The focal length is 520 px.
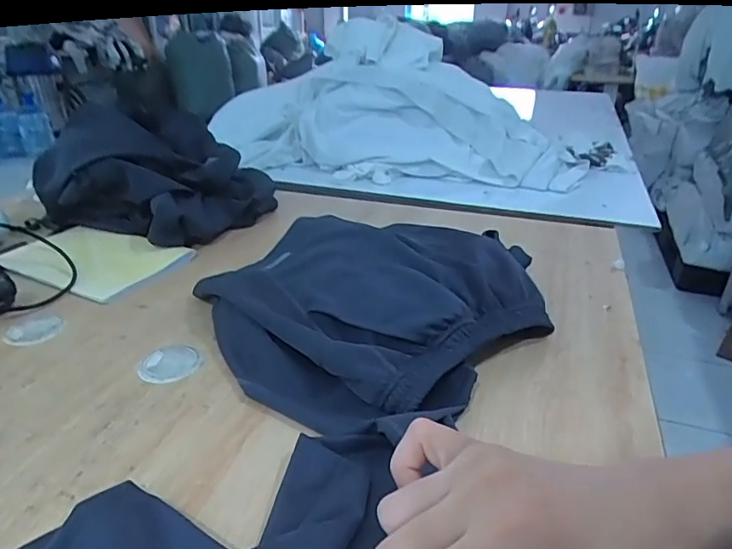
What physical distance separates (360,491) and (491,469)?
0.737 feet

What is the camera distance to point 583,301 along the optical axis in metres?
0.696

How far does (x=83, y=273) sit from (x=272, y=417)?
430 mm

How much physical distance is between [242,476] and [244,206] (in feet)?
1.911

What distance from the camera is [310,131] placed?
1284mm

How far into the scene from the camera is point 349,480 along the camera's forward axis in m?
0.402

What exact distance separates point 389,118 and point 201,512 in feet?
3.311

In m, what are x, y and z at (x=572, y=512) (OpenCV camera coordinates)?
(0.072, 0.083, 0.180)

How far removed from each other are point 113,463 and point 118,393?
100 millimetres

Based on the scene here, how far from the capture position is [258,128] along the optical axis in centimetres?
135.0

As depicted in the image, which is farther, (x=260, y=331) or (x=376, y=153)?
(x=376, y=153)

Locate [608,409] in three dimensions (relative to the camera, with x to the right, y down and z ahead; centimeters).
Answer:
(23.9, 13.3, 51.1)

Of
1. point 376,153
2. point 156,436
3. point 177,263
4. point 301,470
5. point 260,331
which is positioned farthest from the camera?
point 376,153

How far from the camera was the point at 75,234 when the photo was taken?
848 millimetres

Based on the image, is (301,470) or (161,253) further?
(161,253)

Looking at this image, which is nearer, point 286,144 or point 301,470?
point 301,470

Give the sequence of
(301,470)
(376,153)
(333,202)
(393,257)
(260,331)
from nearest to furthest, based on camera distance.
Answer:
(301,470), (260,331), (393,257), (333,202), (376,153)

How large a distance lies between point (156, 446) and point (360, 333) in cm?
21.9

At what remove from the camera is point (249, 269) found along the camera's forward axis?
67.6 cm

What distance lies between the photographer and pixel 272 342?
1.794 feet

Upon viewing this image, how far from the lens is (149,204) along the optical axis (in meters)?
0.841

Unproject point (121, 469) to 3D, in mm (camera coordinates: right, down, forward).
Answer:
(-208, 166, 440)

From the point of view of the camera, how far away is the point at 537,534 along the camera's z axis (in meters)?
0.169
